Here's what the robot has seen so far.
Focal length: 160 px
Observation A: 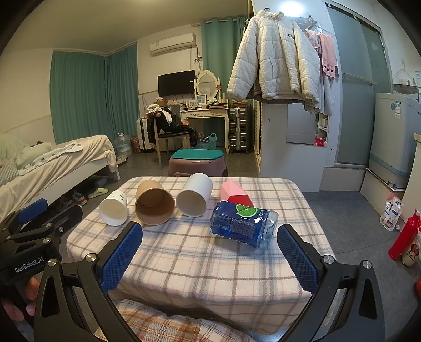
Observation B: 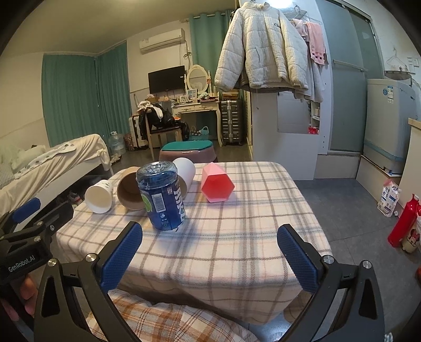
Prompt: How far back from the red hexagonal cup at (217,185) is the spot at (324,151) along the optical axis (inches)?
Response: 35.2

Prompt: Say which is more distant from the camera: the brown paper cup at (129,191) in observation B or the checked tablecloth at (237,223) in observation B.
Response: brown paper cup

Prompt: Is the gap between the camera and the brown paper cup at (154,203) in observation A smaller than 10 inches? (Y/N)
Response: N

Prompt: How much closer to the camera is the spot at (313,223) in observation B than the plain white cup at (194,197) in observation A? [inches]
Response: 4.0

